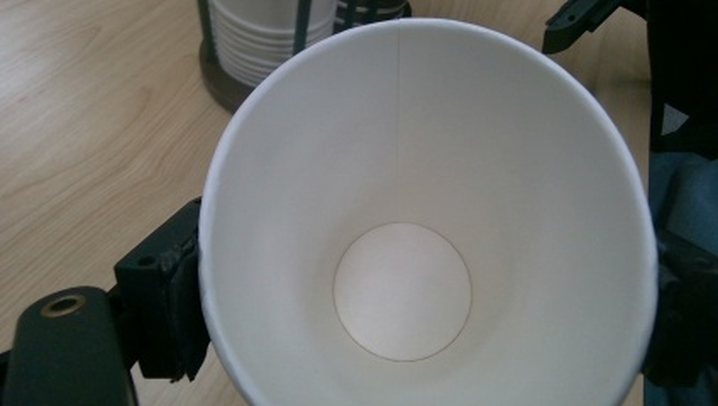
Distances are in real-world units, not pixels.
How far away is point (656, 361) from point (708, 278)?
18 mm

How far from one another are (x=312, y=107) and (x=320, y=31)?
0.153m

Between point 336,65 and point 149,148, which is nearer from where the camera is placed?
point 336,65

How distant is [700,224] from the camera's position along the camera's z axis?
0.856ft

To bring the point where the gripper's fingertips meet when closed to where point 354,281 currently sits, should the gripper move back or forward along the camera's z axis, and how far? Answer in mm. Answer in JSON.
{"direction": "forward", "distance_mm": 42}

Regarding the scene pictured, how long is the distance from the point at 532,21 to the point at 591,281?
0.388 m

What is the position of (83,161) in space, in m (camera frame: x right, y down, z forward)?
(-0.154, -0.023, 0.204)

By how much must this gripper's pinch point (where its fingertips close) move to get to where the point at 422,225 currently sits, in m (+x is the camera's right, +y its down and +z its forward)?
(0.017, 0.008, 0.046)

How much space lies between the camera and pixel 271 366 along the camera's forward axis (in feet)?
0.238

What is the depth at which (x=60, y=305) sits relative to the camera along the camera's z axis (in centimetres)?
6.1

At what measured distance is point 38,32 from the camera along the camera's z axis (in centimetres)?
24.0

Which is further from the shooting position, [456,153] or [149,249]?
[456,153]

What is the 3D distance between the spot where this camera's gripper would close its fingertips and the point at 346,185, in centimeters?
2.1

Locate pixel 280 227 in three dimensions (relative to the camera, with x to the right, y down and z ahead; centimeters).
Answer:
(-2.1, 0.7, 9.9)

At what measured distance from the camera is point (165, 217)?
0.198 meters

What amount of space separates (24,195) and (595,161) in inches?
9.80

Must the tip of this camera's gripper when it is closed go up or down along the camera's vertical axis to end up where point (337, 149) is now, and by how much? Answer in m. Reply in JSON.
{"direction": "up", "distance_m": 0.017}

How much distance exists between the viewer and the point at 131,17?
0.866ft

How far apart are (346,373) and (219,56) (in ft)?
0.699

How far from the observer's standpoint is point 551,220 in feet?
0.294

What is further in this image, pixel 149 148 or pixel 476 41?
pixel 149 148

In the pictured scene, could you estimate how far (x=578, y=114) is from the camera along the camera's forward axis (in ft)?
0.253

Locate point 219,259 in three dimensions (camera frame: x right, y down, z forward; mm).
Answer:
(-28, 11, 74)

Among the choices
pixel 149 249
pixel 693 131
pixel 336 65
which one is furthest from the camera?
pixel 693 131

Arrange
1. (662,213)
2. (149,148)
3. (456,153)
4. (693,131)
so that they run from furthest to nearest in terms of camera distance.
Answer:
(693,131) > (662,213) > (149,148) > (456,153)

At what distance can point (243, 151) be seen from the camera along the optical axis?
80 mm
